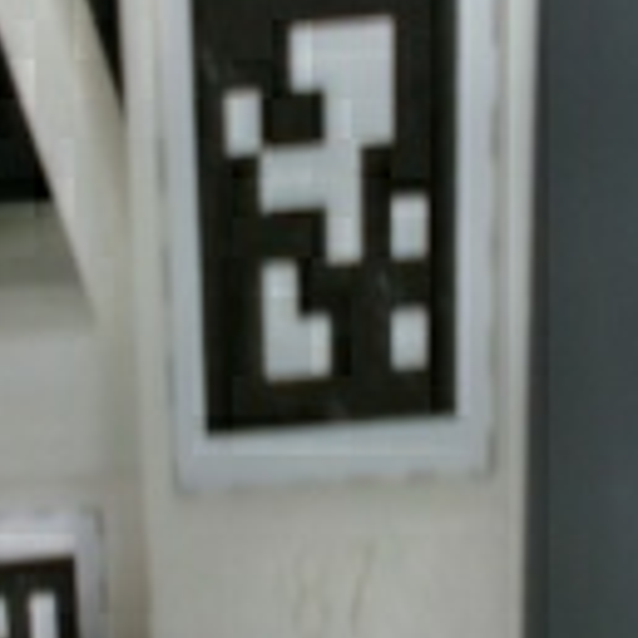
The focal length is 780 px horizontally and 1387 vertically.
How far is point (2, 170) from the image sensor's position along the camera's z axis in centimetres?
16.9

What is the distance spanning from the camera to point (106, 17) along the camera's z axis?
16.6cm

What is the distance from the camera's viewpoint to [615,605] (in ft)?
0.636

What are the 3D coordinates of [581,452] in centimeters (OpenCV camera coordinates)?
(6.2, 1.8, 18.8)

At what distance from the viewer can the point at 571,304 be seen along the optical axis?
7.20 inches

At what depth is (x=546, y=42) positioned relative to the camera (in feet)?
0.571

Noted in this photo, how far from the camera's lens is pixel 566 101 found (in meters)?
0.176

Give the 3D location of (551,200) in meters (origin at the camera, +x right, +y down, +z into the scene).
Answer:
(0.052, -0.015, 0.179)

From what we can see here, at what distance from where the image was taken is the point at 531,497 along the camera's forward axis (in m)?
0.189

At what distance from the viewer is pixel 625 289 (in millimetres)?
183

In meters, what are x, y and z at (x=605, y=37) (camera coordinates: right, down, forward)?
(0.063, -0.035, 0.175)

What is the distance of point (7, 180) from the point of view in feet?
0.555
